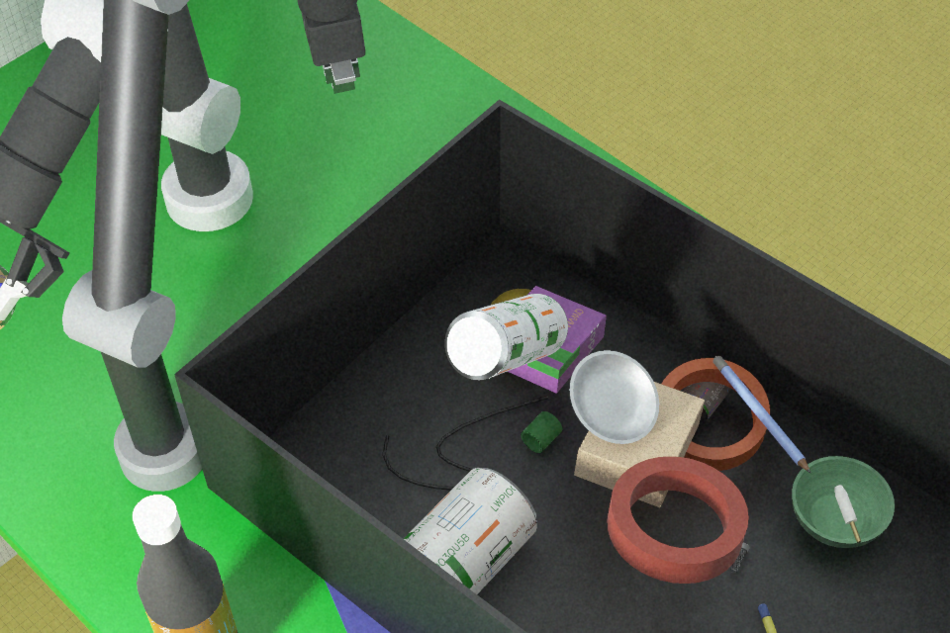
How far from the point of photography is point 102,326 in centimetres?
115.3

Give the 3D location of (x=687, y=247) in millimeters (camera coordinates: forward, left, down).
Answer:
(1310, -185, -60)

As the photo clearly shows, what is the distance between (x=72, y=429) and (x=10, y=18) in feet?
1.707

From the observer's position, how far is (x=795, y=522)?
1.284 metres

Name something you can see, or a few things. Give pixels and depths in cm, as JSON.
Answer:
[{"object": "can", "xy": [506, 335], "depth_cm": 113.4}, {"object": "cap", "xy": [541, 431], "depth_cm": 131.6}]

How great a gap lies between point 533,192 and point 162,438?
412 mm

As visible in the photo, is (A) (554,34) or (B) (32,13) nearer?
(B) (32,13)

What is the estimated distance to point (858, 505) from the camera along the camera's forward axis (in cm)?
128.8

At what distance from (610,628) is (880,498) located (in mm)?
258

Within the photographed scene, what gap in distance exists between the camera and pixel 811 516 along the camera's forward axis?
128.3 centimetres

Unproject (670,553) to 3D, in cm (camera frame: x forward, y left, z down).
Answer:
(111.4, -14.5, 17.5)

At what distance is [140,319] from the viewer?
114.5 centimetres

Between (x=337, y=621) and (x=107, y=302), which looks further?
(x=337, y=621)

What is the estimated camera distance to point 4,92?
1.629 metres

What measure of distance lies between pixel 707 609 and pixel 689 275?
294mm

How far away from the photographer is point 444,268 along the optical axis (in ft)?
4.744

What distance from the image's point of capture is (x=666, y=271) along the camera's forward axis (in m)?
1.353

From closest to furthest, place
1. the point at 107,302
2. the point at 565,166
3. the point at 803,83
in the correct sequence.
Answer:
the point at 107,302
the point at 565,166
the point at 803,83
